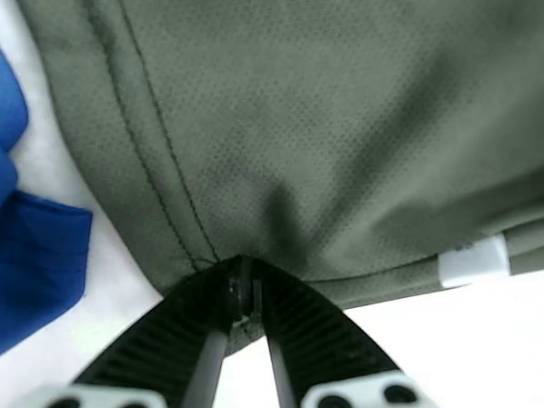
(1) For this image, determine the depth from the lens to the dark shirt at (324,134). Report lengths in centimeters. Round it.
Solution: 13
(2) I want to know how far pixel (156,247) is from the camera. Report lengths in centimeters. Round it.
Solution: 15
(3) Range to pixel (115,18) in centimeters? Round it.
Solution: 11
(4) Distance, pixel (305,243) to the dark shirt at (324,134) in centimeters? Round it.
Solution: 4
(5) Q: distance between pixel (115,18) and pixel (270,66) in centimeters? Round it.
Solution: 4
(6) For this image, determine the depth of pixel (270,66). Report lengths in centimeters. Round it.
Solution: 12
